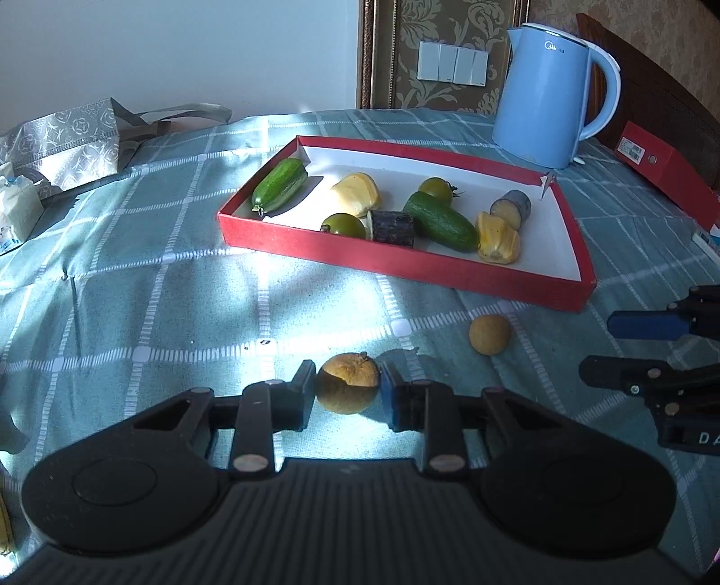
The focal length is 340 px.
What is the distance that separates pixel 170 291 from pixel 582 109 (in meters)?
0.615

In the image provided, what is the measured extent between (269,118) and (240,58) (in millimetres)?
187

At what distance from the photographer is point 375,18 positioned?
490mm

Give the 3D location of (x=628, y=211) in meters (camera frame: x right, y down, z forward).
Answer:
(0.435, -0.115, 0.379)

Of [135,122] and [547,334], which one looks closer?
[547,334]

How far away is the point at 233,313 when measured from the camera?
8.90 inches

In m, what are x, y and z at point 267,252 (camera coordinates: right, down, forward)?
(-0.068, -0.028, 0.274)

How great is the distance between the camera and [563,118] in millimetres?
400

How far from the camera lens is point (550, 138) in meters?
0.425

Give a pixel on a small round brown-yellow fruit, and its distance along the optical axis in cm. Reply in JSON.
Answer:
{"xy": [349, 381], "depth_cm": 13.7}

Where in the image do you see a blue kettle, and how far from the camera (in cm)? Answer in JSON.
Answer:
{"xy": [547, 95], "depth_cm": 38.6}

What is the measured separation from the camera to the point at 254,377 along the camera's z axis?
194mm

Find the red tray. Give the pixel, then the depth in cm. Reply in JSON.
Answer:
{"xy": [405, 266], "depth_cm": 24.3}

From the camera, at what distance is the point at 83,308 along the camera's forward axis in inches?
8.69

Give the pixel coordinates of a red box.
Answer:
[666,167]

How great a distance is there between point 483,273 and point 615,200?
392 millimetres

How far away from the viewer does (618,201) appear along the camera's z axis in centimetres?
40.0

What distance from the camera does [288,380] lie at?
0.639ft

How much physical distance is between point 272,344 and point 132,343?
0.104 m

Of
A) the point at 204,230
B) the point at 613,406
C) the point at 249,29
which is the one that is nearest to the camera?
the point at 613,406

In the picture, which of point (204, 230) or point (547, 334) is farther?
point (204, 230)
